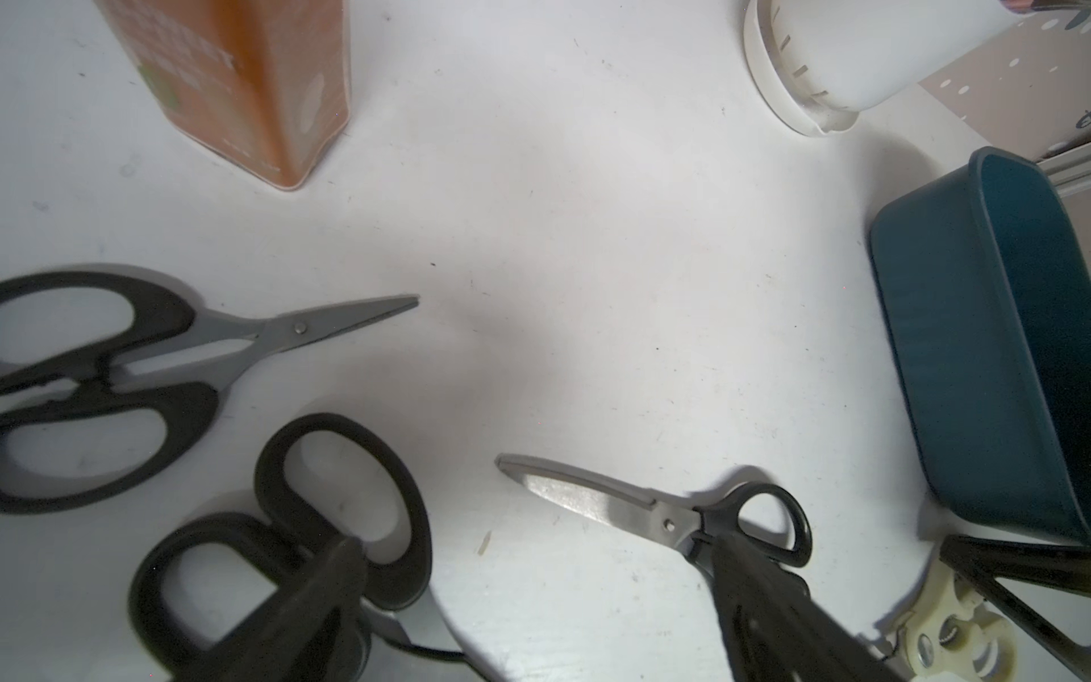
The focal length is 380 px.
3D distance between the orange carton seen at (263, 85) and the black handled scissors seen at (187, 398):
8.5 centimetres
